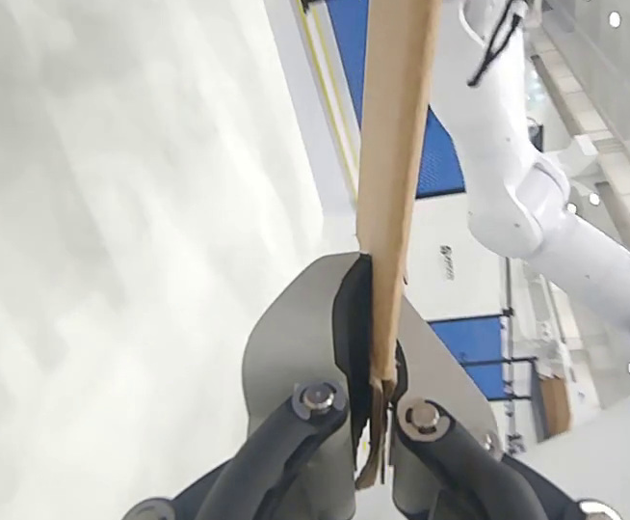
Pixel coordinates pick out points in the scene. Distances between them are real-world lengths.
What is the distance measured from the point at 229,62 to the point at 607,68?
269.44 inches

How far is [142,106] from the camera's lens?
1.165 feet

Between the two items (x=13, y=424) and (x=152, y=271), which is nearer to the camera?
(x=13, y=424)

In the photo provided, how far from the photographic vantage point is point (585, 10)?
5.97 meters

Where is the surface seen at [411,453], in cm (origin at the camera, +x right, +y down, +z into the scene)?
(1.7, 3.5, 8.1)

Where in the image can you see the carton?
(405, 68)

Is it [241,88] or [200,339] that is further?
[241,88]

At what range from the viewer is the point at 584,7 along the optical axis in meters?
5.95

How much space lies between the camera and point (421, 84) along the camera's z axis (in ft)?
0.28

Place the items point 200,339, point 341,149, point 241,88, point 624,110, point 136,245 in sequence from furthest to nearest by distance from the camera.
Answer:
point 624,110 > point 341,149 > point 241,88 > point 200,339 > point 136,245

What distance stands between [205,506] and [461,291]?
404.6 centimetres

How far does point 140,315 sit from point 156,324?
1.9cm

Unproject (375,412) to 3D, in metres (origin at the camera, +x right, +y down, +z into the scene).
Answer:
(0.014, 0.037, 0.108)

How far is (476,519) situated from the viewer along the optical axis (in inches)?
2.65

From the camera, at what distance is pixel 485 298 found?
12.673 ft

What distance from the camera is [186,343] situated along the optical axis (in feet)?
1.23

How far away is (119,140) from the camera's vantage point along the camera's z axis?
329mm

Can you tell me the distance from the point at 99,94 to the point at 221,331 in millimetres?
211
